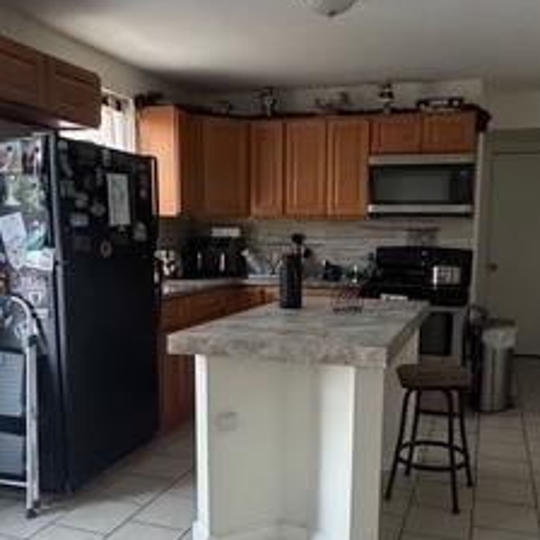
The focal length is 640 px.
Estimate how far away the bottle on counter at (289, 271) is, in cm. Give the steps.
Edges: (292, 234), (290, 309)
Physical size: about 34.2 cm
Size in the image = sqrt((292 - 290)^2 + (309 - 234)^2) = 75 px
Depth = focal length * physical size / size in the image = 640 * 34.2 / 75 = 291.8 cm
